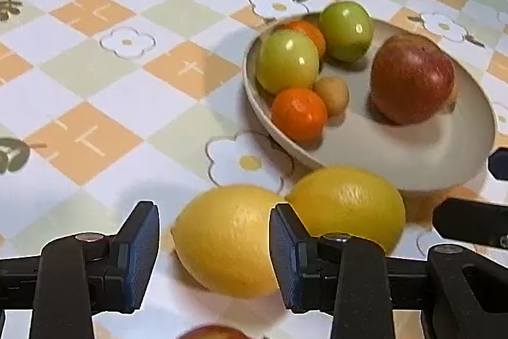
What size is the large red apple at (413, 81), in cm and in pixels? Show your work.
Physical span ≈ 6.4 cm
Endpoints: (413, 33), (413, 124)
Span in pixels = 124 - 33 = 91 px
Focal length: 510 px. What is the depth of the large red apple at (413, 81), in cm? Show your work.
Distance from the camera = focal length · physical span / span in pixels = 510 · 6.4 / 91 = 35.9 cm
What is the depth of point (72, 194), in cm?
28.7
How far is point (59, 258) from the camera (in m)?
0.10
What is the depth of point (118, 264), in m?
0.10
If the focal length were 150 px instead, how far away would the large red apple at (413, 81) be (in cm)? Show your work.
Distance from the camera = focal length · physical span / span in pixels = 150 · 6.4 / 91 = 10.5 cm
